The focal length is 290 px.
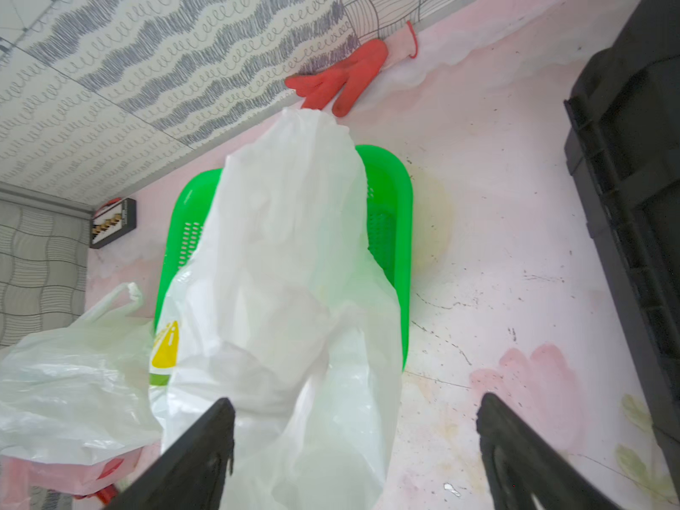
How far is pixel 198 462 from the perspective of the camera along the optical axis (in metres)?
0.077

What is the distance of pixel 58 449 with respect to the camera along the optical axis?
0.342 metres

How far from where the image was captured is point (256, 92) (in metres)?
0.526

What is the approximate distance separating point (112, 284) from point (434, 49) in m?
0.774

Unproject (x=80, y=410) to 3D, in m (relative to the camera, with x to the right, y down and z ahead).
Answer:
(-0.302, 0.169, 0.350)

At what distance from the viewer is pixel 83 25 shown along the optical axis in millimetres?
389

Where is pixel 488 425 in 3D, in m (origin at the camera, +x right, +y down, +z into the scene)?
(0.046, 0.049, 0.087)

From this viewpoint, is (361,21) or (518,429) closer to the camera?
(518,429)

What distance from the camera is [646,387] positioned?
0.805 ft

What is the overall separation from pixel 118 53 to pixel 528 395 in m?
0.685

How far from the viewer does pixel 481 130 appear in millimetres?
364

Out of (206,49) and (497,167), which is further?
(206,49)

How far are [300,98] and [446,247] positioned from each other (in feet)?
1.208

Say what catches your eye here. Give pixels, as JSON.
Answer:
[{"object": "lemon bag", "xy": [284, 273]}]

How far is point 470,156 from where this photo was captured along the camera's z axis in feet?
1.195

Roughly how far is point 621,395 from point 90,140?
884mm

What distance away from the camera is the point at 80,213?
30.26 inches
